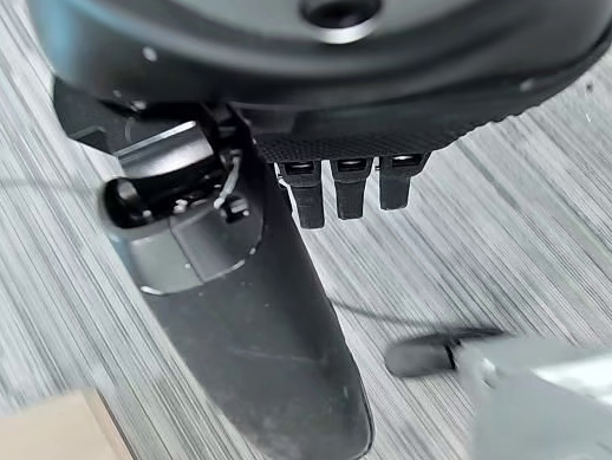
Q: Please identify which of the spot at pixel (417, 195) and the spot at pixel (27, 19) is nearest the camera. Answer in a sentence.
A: That's the spot at pixel (417, 195).
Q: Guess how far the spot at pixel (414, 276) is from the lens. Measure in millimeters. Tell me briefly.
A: Depth: 573 mm.
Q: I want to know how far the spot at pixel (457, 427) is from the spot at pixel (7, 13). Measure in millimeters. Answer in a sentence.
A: That's roughly 1225 mm.
